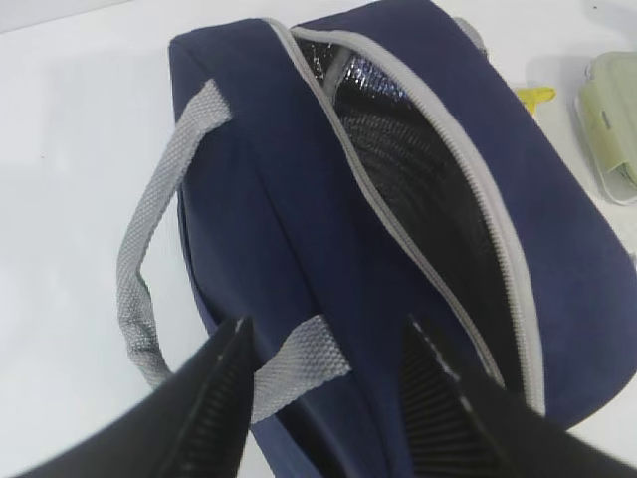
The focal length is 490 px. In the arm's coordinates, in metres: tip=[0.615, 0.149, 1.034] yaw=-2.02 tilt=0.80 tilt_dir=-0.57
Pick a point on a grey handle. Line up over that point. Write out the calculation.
Grey handle: pixel (298, 362)
Spot straight below the gripper: (313, 383)
Gap right in the image ≈ -0.004 m
Gap up in the image ≈ 0.007 m
Image right, in the arm's axes = (cos(yaw), sin(yaw)) = (cos(-2.02), sin(-2.02)) = (-0.434, -0.901)
Image up, in the arm's axes = (-sin(yaw), cos(yaw)) = (0.901, -0.434)
Move = gap right · image right + gap up · image up = -0.004 · (-0.434, -0.901) + 0.007 · (0.901, -0.434) = (0.008, 0.001) m
New position = tip + move = (0.615, 0.149) + (0.008, 0.001) = (0.623, 0.150) m
Distance to move = √(0.008² + 0.001²) = 0.008 m
Already lined up (within 0.02 m)? 0.008 < 0.02, so yes
